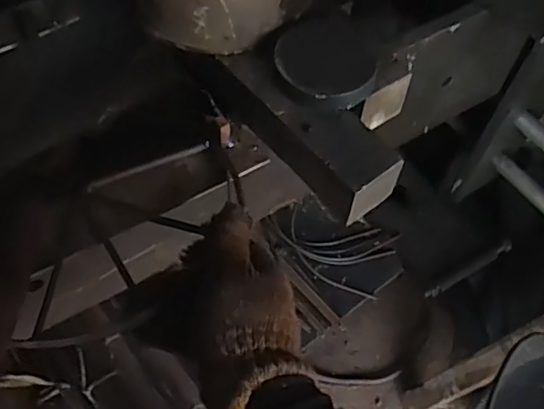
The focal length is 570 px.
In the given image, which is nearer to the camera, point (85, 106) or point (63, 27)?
point (63, 27)

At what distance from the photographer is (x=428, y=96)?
2.120 feet

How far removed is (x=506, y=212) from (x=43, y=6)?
1029mm

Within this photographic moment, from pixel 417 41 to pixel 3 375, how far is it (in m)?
0.73

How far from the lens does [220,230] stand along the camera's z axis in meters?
0.39

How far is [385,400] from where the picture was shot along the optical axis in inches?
51.08

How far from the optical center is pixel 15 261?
37.2 cm

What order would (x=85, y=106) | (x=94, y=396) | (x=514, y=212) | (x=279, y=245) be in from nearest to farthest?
(x=85, y=106)
(x=94, y=396)
(x=279, y=245)
(x=514, y=212)

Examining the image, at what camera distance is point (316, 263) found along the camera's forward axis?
1.05m

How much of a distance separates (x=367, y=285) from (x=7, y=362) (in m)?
0.60

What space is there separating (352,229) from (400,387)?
0.46 metres

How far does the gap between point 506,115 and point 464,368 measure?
59.6 cm

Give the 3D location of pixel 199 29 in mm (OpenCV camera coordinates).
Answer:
(-56, -135, 441)

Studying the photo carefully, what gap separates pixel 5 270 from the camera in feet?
1.19

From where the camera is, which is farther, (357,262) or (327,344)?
(327,344)

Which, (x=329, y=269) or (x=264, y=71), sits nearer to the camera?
(x=264, y=71)

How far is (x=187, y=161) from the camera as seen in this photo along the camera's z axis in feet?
1.51

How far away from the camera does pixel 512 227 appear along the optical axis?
4.089ft

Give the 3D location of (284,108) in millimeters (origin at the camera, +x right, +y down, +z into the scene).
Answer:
(10, -73, 433)

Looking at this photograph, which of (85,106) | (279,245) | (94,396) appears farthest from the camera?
(279,245)

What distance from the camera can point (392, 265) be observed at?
1056 mm

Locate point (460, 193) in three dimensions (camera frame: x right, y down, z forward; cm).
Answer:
(30.5, -1.7, 92.8)

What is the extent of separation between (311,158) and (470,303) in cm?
102.7
